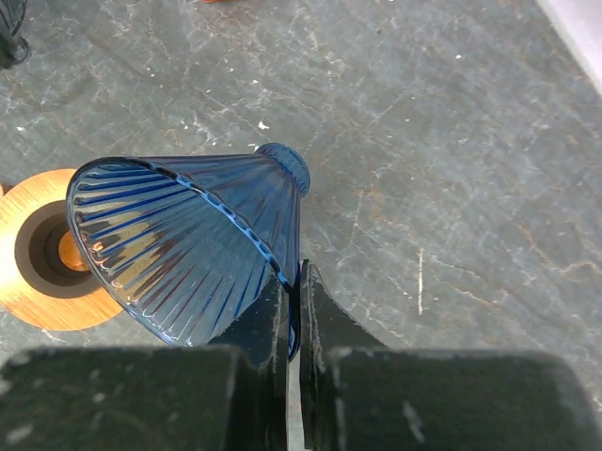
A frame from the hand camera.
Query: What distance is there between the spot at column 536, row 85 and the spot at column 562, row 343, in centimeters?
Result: The distance separating the spot at column 536, row 85 and the spot at column 562, row 343 is roughly 29.5 centimeters.
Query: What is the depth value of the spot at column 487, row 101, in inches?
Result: Measured from the camera, the spot at column 487, row 101 is 17.8 inches away.
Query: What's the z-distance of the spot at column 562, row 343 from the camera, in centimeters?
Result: The camera is separated from the spot at column 562, row 343 by 45.2 centimeters.
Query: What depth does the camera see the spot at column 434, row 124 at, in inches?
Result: The camera is separated from the spot at column 434, row 124 by 17.4 inches.
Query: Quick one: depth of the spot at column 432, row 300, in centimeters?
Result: The depth of the spot at column 432, row 300 is 43.2 centimeters.
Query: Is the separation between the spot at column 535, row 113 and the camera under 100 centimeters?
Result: Yes.
